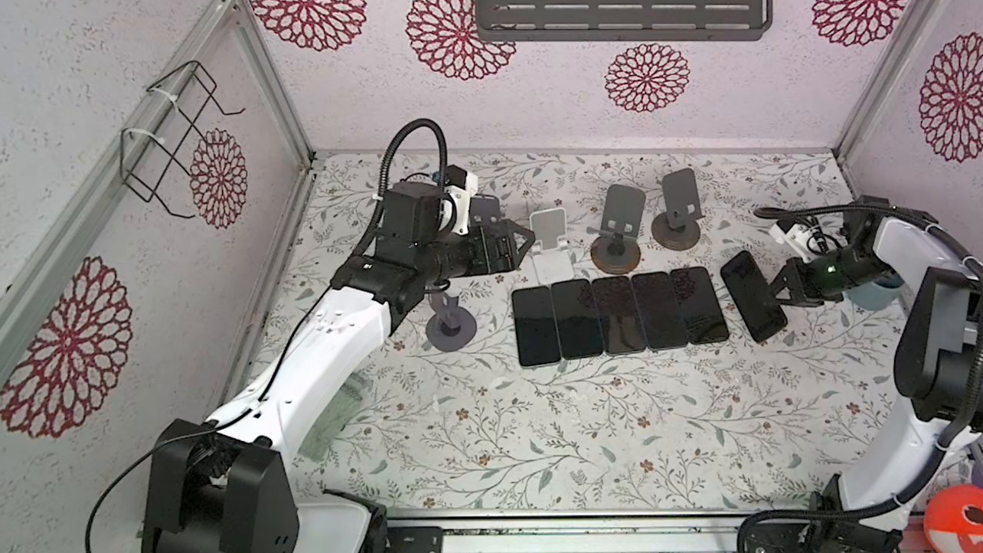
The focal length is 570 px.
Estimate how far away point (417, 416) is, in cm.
88.1
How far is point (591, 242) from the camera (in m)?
1.083
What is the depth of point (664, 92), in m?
1.183
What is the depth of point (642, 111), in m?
1.221
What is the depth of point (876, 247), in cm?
71.5
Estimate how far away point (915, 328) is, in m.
0.549
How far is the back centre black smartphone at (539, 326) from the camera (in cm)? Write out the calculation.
Endpoints: (539, 284), (539, 368)
Real size ≈ 15.1 cm
Size in the image = 368 - 284 = 84 px
Distance = focal length * real size / size in the image = 570 * 15.1 / 84 = 102.5 cm
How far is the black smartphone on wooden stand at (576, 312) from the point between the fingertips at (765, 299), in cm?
31.4
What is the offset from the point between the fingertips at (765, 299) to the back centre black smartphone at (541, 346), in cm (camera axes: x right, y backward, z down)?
-36.7, -1.3, 8.0
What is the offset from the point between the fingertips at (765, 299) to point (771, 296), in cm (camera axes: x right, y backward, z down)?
0.5, 1.2, -0.8
